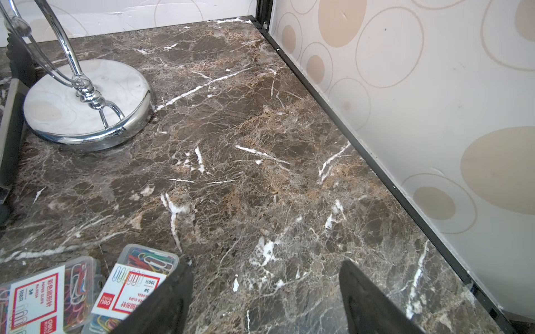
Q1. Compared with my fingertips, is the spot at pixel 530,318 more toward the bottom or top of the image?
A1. Bottom.

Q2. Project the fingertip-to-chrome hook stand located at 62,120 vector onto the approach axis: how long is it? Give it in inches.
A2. 6.5 inches.

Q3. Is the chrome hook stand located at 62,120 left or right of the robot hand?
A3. Left.

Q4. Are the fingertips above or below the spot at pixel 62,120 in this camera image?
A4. Below.

